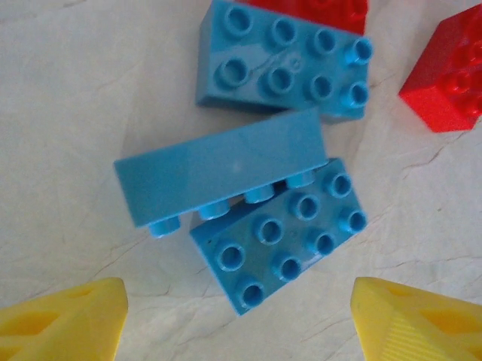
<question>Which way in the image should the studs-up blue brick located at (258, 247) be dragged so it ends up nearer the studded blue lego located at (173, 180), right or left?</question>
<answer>left</answer>
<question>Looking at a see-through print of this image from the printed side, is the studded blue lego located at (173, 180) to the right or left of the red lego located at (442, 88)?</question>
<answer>left</answer>
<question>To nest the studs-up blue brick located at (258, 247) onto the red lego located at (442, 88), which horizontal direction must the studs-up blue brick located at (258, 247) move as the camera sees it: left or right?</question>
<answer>right</answer>
